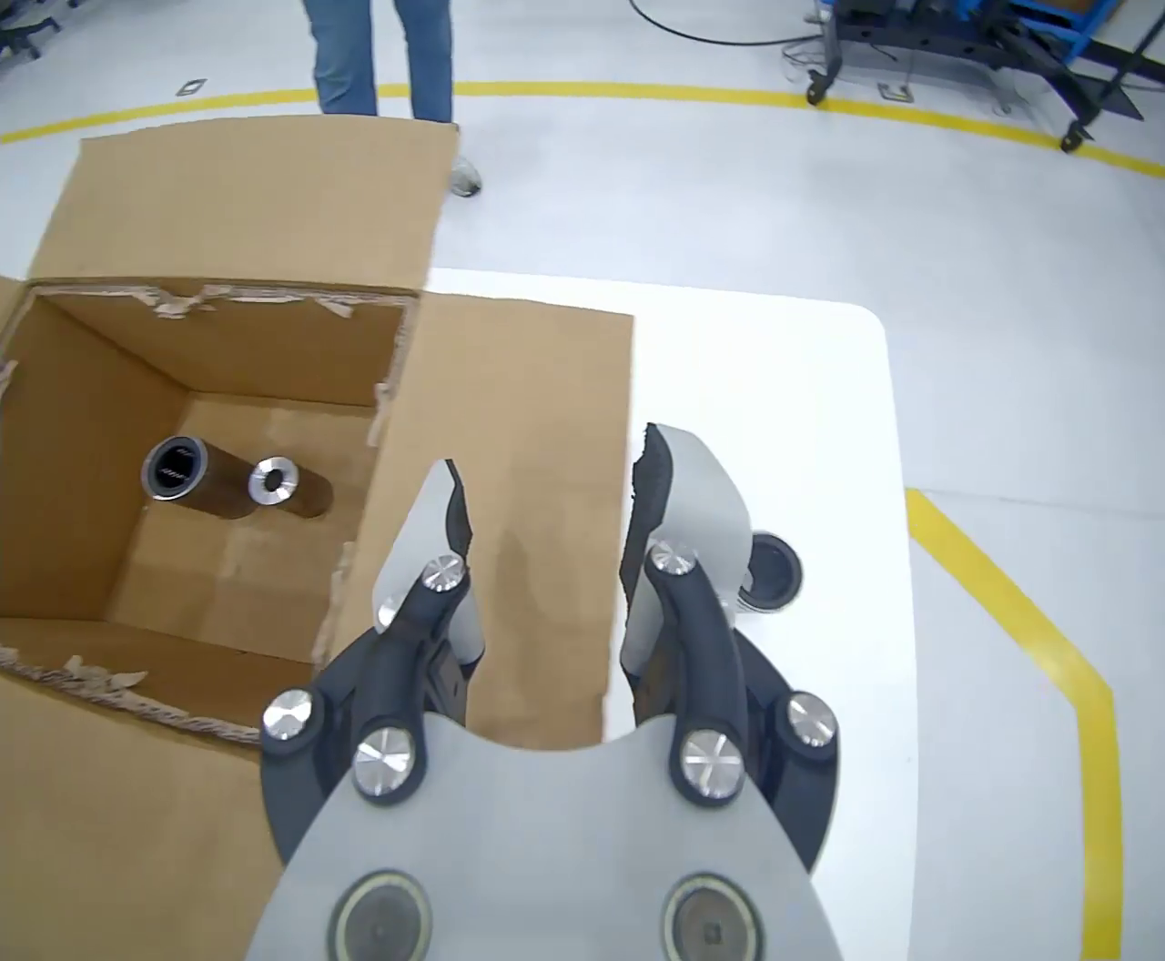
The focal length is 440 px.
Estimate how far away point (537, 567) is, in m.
0.188
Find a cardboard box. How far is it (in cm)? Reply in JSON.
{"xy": [228, 281], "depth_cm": 25.0}
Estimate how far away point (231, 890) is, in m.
0.148
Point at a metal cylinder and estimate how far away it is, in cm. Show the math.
Location: (187, 471)
Endpoints: (192, 508), (209, 444)
Apparent span = sqrt((209 - 192)**2 + (508 - 444)**2) = 66 px
True span ~ 4.9 cm
Distance from the camera = focal length * true span / apparent span = 440 * 4.9 / 66 = 32.7 cm
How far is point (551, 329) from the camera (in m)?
0.228
